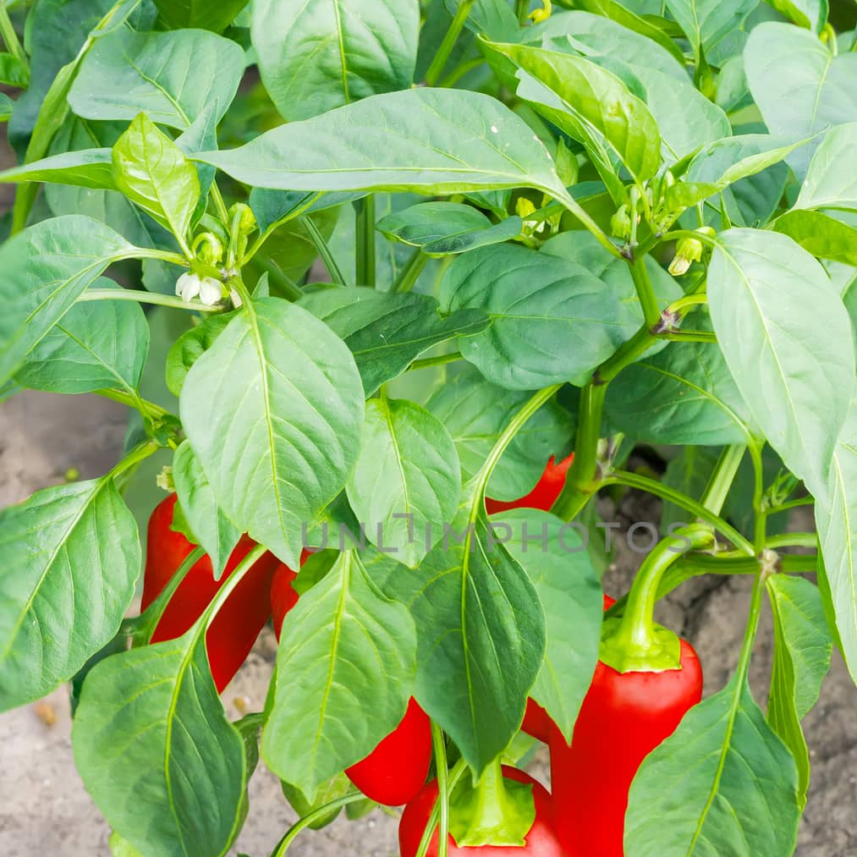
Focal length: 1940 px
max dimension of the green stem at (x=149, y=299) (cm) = 5
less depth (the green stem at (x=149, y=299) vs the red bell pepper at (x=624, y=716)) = green stem
